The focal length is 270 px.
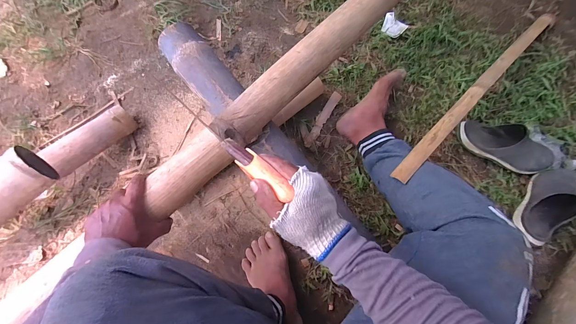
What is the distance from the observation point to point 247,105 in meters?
0.51

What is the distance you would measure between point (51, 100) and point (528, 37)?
140.1 centimetres

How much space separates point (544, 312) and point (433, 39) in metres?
0.76

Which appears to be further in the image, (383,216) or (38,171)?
(383,216)

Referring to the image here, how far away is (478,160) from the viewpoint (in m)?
0.73

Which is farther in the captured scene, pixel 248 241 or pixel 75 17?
pixel 75 17

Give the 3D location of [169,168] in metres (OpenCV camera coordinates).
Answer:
(-0.211, 0.012, 0.478)

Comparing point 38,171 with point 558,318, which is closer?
point 38,171

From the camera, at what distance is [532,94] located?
0.83 metres

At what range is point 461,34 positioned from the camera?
85.8 cm

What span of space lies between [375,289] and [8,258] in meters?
0.84

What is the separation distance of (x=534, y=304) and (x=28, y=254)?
3.886ft

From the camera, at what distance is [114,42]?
0.83 metres

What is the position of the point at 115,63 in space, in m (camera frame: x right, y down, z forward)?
(-0.515, -0.294, 0.803)

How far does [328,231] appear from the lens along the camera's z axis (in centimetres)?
33.7

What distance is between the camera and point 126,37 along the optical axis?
83.5 centimetres

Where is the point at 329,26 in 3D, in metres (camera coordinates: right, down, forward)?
(0.086, -0.281, 0.559)

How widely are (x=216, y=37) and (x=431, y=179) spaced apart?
73.4 centimetres

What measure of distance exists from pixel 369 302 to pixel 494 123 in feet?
2.37

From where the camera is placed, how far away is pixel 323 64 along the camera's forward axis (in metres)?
0.57

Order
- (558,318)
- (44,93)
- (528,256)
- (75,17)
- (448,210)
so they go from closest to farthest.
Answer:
(528,256) < (448,210) < (558,318) < (44,93) < (75,17)

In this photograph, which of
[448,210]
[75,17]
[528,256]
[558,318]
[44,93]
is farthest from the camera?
[75,17]

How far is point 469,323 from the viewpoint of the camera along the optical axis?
27.1 centimetres
